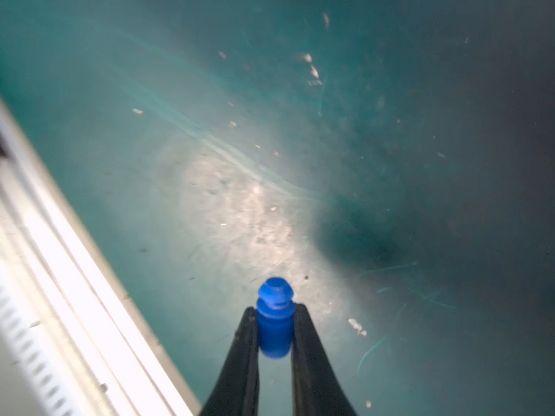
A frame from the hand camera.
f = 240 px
(1) I'd like to know the width of the blue stopper near (275, 304). (in millimeters)
Solution: 13
